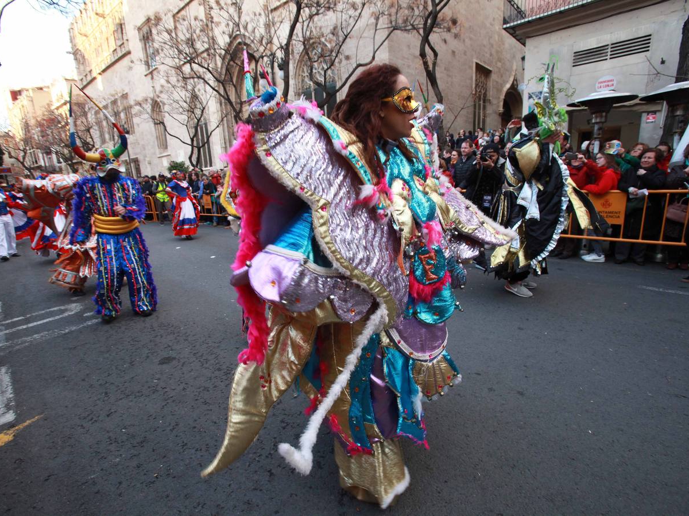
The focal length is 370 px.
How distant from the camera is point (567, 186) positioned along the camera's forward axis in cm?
409

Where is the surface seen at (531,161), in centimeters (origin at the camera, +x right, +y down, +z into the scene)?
(191, -99, 385)

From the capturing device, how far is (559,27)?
1216 cm

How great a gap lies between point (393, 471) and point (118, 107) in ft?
117

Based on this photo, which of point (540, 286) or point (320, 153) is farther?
point (540, 286)

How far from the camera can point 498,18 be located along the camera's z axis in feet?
70.3

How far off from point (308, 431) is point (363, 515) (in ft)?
2.66

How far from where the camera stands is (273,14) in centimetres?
1563

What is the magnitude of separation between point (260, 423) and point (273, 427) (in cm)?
105

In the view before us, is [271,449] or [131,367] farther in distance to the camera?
[131,367]

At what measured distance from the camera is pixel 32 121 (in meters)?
39.3

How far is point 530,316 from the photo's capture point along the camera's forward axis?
3774 mm

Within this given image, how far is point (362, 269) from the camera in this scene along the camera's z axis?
3.69 feet

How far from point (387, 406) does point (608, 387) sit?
75.7 inches

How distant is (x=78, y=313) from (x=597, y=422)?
17.9ft

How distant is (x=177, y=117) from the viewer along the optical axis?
24.9 meters

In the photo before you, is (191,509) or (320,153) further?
(191,509)

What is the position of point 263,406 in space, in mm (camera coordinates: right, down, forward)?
(-298, 545, 1339)

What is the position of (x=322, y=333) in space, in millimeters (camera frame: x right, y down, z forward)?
(-89, 303, 1472)

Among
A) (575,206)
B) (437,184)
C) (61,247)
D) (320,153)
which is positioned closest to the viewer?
(320,153)

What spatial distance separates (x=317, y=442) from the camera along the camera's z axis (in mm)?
2112

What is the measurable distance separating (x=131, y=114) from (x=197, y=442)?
111 feet

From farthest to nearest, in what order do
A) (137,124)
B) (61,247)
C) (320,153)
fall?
1. (137,124)
2. (61,247)
3. (320,153)
